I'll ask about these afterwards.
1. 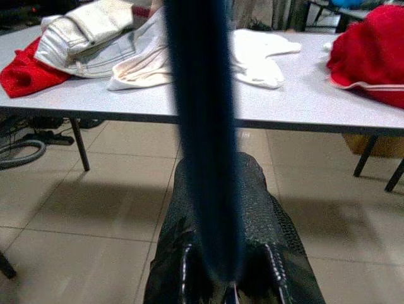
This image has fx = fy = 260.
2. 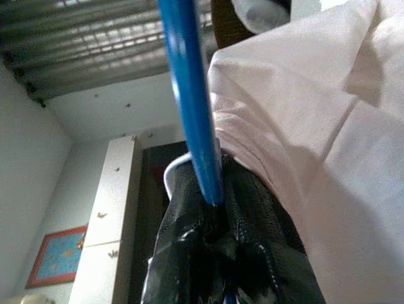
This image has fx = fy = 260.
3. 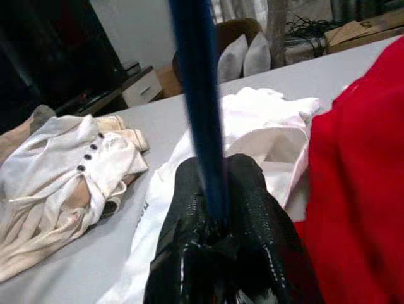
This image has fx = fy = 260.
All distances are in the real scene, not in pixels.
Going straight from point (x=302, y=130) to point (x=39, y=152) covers 34.8 centimeters.
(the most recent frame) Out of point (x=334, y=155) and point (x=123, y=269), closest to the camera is point (x=334, y=155).
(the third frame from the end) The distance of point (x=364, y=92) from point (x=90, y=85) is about 56.7 centimeters.
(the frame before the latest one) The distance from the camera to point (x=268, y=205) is 6.5 centimeters.
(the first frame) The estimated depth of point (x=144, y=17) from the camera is 51.0 centimeters.
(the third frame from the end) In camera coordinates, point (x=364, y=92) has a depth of 54.6 centimeters.
